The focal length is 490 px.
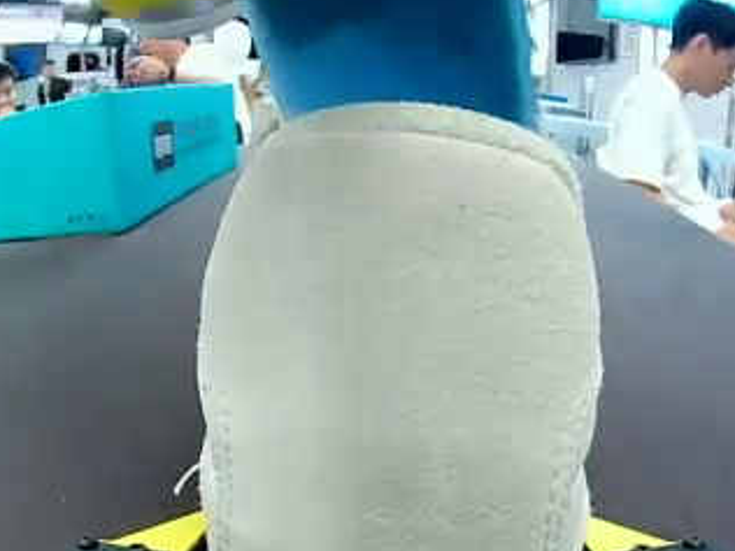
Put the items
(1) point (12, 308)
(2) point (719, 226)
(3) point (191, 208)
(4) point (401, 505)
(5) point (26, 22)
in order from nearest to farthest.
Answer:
1. (4) point (401, 505)
2. (1) point (12, 308)
3. (3) point (191, 208)
4. (2) point (719, 226)
5. (5) point (26, 22)

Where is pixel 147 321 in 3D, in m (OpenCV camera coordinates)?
(-0.131, 0.025, 0.271)

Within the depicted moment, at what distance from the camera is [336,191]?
0.063 m

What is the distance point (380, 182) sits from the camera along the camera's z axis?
63 millimetres

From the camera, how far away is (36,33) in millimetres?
4416

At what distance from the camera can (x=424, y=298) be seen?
0.195ft

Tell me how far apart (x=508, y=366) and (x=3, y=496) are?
192 millimetres

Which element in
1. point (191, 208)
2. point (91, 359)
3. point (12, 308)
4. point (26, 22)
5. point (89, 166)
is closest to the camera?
point (91, 359)

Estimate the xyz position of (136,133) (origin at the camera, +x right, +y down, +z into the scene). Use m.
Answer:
(-0.235, -0.148, 0.448)

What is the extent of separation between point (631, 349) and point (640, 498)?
0.116 m

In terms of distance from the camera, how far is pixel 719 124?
2.704 m

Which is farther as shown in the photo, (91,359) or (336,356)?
(91,359)

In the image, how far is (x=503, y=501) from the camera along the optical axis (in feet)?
0.189

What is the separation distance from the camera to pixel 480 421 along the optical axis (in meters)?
0.058

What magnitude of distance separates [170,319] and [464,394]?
0.253 m

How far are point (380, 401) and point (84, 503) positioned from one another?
0.485 feet

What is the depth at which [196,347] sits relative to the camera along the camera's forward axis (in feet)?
0.803

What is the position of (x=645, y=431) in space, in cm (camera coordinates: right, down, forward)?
(11.8, 6.4, 17.7)

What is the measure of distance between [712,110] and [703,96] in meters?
2.521

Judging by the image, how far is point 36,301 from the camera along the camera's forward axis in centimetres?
30.1

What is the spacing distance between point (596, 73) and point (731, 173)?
118.03 inches

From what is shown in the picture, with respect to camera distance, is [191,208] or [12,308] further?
[191,208]

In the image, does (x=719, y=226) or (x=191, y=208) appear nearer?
(x=191, y=208)
